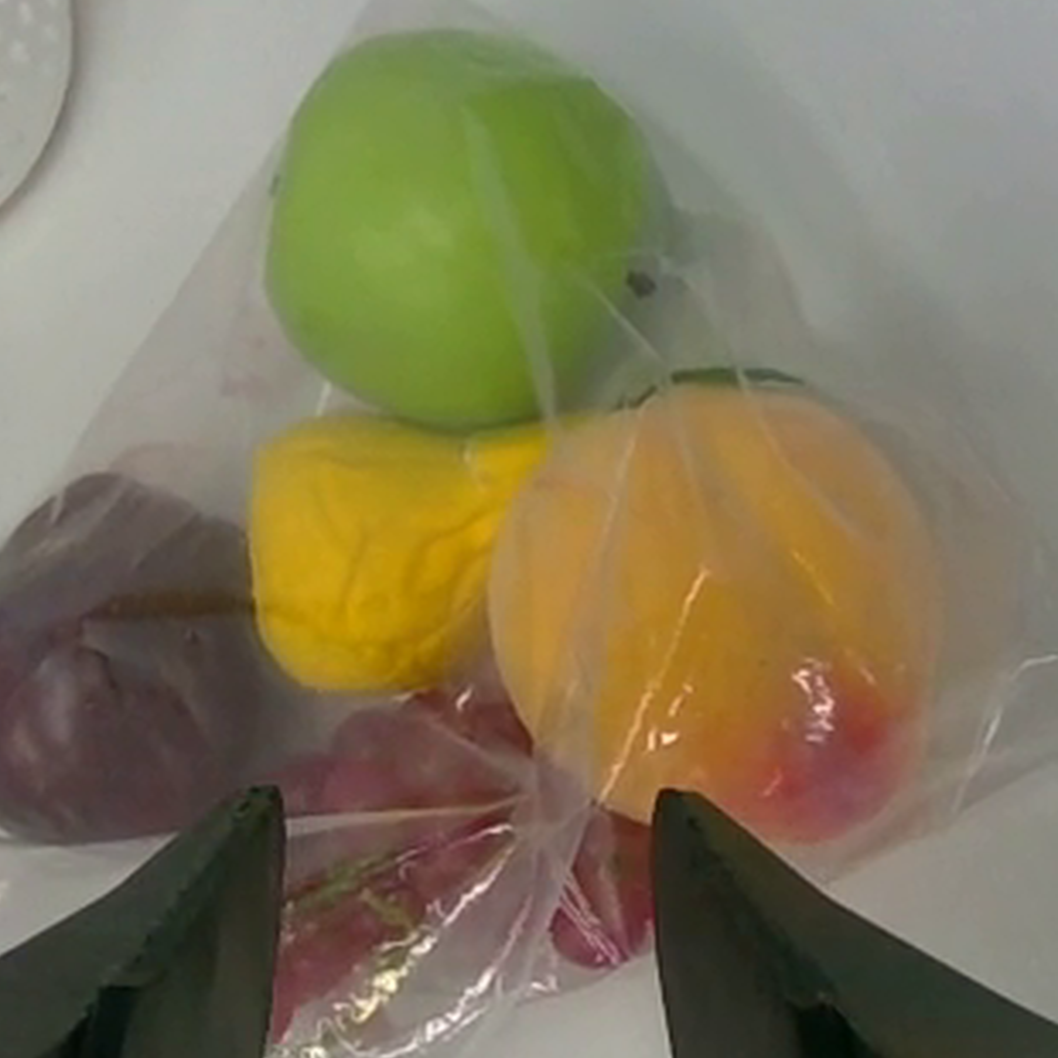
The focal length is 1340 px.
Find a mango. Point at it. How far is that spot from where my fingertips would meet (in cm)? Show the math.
Where the fingertips would meet: at (461, 824), depth ≈ 14.9 cm
Mango: at (377, 513), depth ≈ 26.7 cm
Forward = object depth − fingertip depth = 26.7 − 14.9 = 11.8 cm
Right of the fingertips ≈ -1.8 cm
Down from the fingertips ≈ -4.6 cm
Straight-line distance = √(forward² + right² + down²) = √(11.8² + (-1.8)² + (-4.6)²) = 12.8 cm
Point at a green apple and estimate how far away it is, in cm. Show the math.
Location: (459, 189)
Opposite edges: (391, 410), (514, 41)
Span in the image = √((514 − 391)² + (410 − 41)²) = 389 px
Real span ≈ 7.3 cm
Depth = focal length × real span / span in the image = 1340 × 7.3 / 389 = 25.1 cm
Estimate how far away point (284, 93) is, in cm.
36.3
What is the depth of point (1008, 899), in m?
0.252
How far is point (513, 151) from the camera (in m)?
0.243
